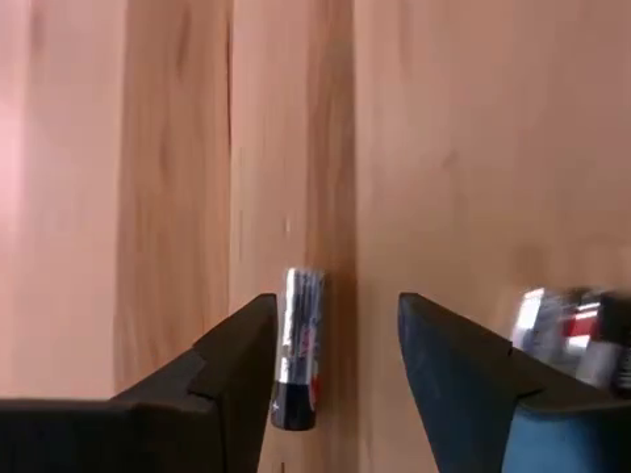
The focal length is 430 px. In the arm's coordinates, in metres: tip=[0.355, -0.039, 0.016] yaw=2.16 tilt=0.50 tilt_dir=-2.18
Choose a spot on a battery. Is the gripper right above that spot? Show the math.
Battery: pixel (295, 380)
Going straight down, the gripper lands at: (354, 309)
Gap right in the image ~ -0.017 m
Gap up in the image ~ -0.021 m
Image right, in the arm's axes = (cos(yaw), sin(yaw)) = (cos(2.16), sin(2.16)) = (-0.556, 0.831)
Image up, in the arm's axes = (-sin(yaw), cos(yaw)) = (-0.831, -0.556)
Move = gap right * image right + gap up * image up = -0.017 * (-0.556, 0.831) + (-0.021) * (-0.831, -0.556) = (0.027, -0.002) m
Goal = tip + move = (0.355, -0.039) + (0.027, -0.002) = (0.382, -0.041) m
Distance to move = sqrt(0.027**2 + (-0.002)**2) = 0.027 m
Lined up (within 0.02 m)? 0.027 >= 0.02, so no
